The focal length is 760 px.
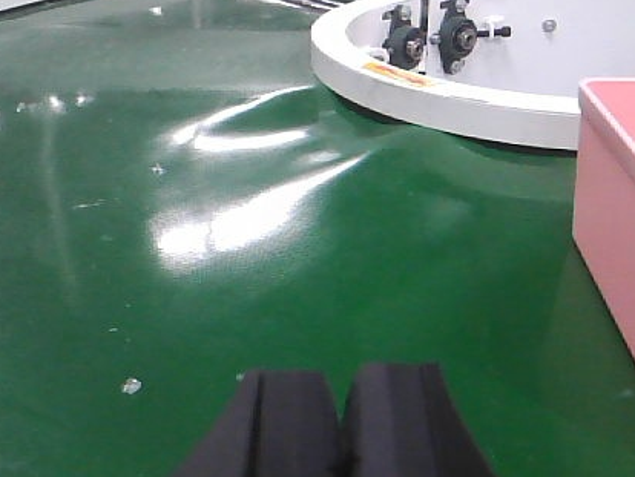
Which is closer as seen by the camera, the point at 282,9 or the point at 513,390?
the point at 513,390

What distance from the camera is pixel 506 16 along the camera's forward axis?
1.07 m

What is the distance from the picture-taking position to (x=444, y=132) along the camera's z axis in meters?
0.64

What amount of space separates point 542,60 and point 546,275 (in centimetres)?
74.5

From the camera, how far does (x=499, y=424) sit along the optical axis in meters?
0.33

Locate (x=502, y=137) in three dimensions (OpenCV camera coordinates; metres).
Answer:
(0.149, -0.081, 0.605)

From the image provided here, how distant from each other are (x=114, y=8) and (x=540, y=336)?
2.912 ft

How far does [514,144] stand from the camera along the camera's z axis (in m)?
0.61

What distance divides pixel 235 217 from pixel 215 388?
17.5 centimetres

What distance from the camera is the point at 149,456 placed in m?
0.32

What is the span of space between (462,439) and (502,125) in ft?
1.74

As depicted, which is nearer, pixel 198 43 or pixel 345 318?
pixel 345 318

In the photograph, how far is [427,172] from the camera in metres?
0.57

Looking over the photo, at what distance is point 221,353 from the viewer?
37.9 centimetres

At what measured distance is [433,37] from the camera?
1.03 meters

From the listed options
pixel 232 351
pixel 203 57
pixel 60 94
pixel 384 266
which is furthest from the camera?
pixel 203 57

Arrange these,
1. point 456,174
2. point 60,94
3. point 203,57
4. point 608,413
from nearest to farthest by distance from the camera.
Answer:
point 608,413, point 456,174, point 60,94, point 203,57

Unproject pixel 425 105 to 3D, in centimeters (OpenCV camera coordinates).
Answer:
(9.1, -11.2, 63.2)

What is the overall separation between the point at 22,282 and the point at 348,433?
37.8 centimetres

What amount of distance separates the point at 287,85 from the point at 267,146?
0.551 feet

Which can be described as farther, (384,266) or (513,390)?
(384,266)

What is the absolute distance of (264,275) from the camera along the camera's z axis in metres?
0.44

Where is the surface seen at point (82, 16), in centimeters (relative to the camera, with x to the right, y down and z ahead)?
(-32.0, -30.3, 104.4)
